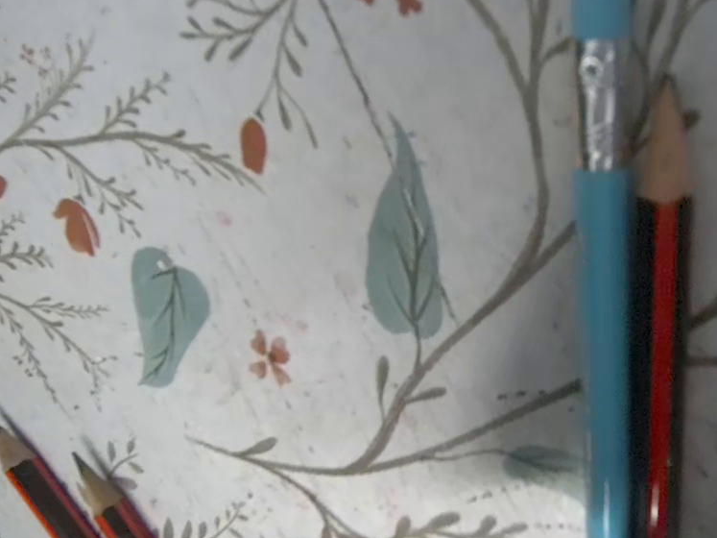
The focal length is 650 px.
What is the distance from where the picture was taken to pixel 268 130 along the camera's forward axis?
0.371ft

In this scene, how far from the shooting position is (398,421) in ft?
0.382

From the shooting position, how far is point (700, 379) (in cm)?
8.1

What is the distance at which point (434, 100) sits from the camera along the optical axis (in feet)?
0.306

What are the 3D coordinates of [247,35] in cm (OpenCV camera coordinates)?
(-1.6, -3.4, 10.9)

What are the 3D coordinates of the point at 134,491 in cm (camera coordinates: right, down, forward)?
(-5.1, 5.0, 17.3)

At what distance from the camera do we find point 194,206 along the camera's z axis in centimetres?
12.9

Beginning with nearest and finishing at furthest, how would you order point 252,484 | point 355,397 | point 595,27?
point 595,27 < point 355,397 < point 252,484

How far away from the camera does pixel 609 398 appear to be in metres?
0.086

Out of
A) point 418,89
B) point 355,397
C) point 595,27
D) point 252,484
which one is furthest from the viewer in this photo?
point 252,484

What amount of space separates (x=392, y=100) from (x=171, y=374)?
8.0 cm

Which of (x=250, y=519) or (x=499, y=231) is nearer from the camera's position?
(x=499, y=231)

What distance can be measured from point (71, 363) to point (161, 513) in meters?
0.039

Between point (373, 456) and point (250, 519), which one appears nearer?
point (373, 456)

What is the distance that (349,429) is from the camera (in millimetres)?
124

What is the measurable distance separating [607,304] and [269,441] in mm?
80

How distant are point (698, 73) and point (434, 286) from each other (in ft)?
0.162

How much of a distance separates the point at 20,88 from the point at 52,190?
0.061 feet

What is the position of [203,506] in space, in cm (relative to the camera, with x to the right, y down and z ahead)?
(-3.3, 5.1, 15.9)

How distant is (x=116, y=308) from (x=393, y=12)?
0.295 ft

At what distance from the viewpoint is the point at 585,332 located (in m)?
0.087

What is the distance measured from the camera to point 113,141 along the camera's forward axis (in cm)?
13.6

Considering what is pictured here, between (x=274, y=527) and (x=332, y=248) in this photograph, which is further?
(x=274, y=527)
